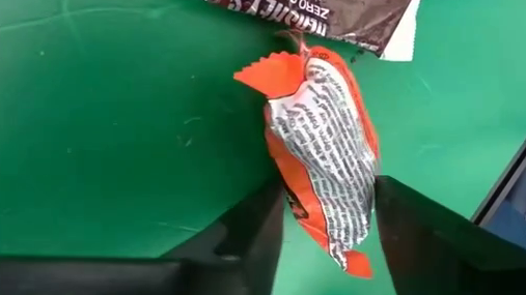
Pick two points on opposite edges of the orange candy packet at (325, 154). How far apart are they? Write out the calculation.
Real size ≈ 3.1 cm
Endpoints: (280, 174), (375, 133)
Size in pixels = √((375 − 280)² + (174 − 133)²) = 103 px
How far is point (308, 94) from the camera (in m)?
0.084
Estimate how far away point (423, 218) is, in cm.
7.2
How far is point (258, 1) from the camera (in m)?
0.085
